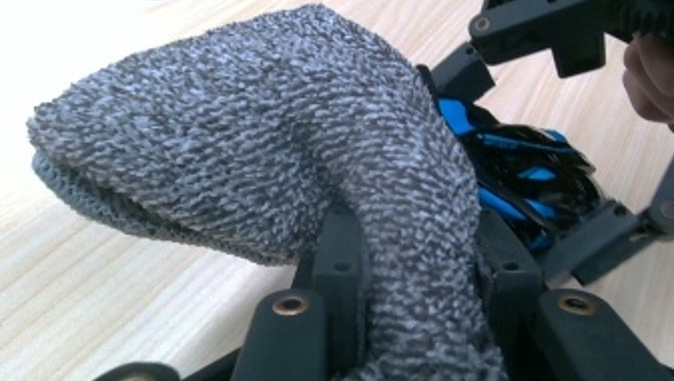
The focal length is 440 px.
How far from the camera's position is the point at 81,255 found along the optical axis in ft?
0.710

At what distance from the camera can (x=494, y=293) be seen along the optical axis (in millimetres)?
73

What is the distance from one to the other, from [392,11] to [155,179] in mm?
329

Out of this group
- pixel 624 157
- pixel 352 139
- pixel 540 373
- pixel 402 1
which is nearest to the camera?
pixel 540 373

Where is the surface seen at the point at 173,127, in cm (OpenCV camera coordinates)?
(-3.4, -1.3, 9.4)

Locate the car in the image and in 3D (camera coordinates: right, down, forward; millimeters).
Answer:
(518, 173), at (59, -6, 138)

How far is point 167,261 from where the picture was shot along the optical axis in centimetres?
22.0

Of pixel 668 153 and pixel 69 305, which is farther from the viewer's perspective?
pixel 668 153

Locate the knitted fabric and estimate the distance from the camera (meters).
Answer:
[273,157], 0.098 meters

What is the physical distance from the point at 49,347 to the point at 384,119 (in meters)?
0.184

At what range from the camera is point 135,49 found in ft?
0.996

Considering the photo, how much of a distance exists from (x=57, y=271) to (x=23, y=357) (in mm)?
39

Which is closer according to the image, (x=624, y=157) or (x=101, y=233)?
(x=101, y=233)

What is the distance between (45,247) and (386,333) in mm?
205

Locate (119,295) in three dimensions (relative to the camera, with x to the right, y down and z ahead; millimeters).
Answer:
(-101, 49, 207)

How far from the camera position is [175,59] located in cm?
10.0

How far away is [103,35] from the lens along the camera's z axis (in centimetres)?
30.7

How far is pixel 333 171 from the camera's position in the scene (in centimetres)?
9.5

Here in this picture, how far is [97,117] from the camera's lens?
9.3cm
